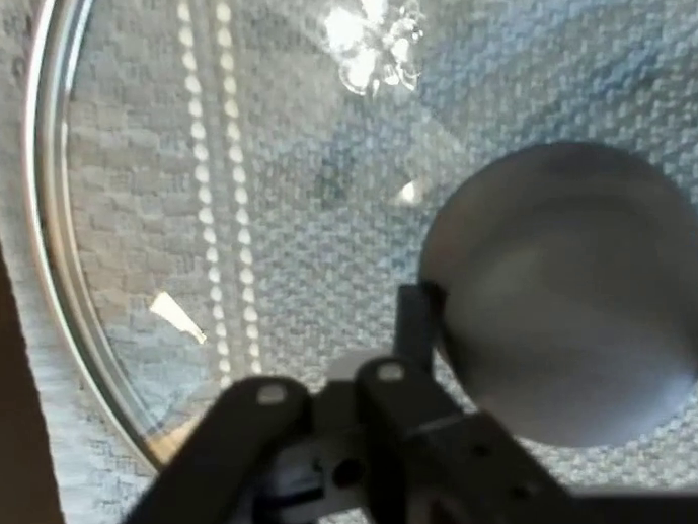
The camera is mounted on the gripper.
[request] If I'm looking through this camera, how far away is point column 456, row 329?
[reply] 152 millimetres
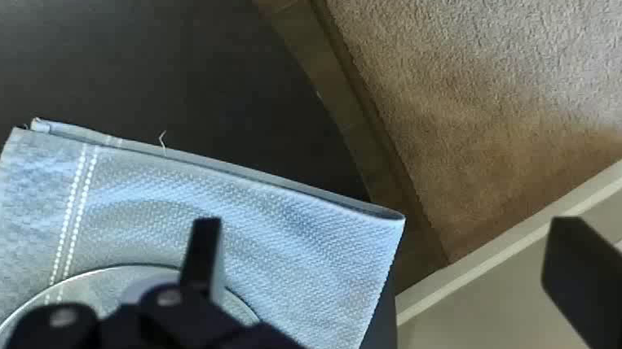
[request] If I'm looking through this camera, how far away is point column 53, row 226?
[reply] 462 millimetres
